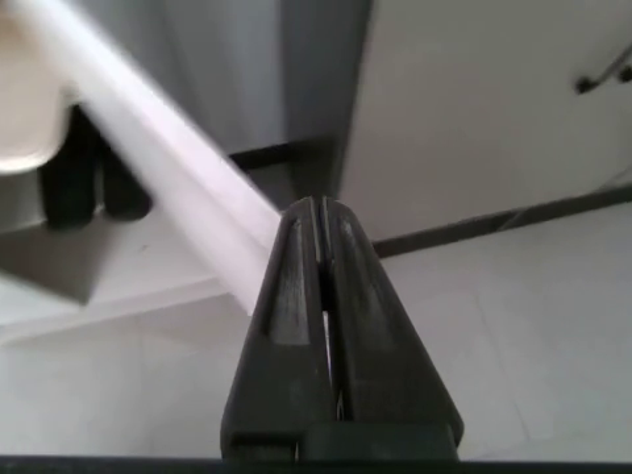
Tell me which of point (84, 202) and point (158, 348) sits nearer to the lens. point (84, 202)
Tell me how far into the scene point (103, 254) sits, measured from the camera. 84.3 cm
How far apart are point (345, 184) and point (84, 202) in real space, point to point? 38.2 cm
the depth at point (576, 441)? 89.4 cm
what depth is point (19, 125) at 38.4 cm
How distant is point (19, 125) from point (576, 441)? 107.8 cm
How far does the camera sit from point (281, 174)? 114.8 cm
